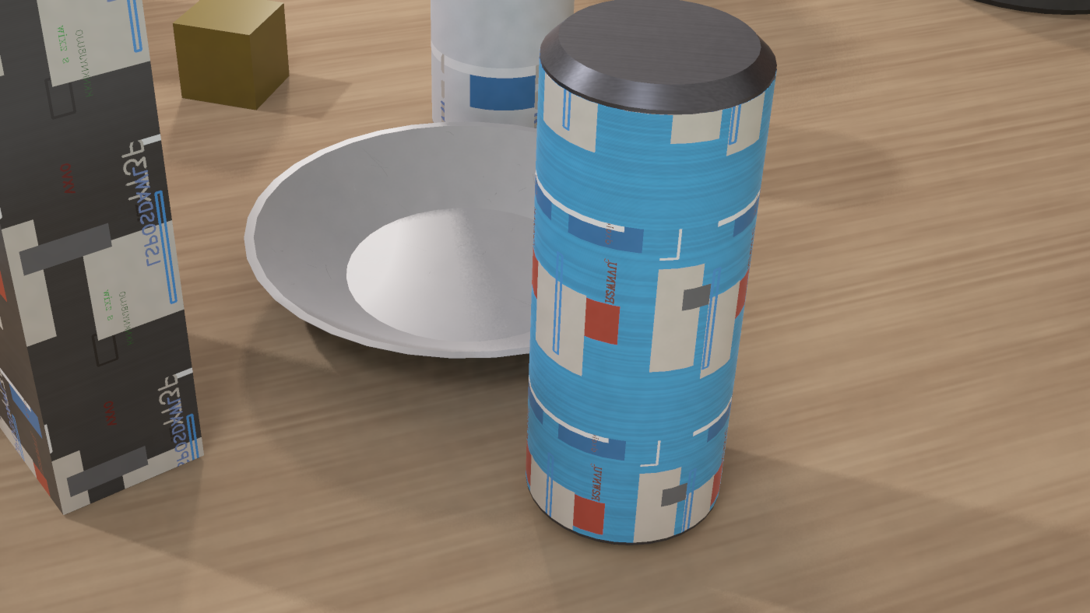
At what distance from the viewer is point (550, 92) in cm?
31.9

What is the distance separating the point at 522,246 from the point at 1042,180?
0.20 m

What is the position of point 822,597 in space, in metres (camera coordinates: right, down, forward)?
(0.070, 0.074, 0.370)

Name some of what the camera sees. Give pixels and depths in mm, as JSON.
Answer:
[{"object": "cube", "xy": [232, 51], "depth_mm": 561}, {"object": "plate", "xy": [406, 239], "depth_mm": 493}]

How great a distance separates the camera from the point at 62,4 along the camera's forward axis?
31.6cm

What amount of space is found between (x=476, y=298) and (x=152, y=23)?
256 millimetres

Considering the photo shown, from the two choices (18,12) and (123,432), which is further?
(123,432)

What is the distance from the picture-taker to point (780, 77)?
2.008 ft

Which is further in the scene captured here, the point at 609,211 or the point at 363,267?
the point at 363,267

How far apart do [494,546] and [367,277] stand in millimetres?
126

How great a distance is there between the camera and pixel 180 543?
378 millimetres

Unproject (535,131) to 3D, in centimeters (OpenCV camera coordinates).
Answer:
(-0.3, -6.3, 52.2)

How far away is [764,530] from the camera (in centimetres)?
38.9

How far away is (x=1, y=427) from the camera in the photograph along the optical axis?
16.12 inches

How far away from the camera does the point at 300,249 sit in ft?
1.54

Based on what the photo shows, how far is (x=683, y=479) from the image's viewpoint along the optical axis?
14.52 inches

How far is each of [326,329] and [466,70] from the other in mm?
147
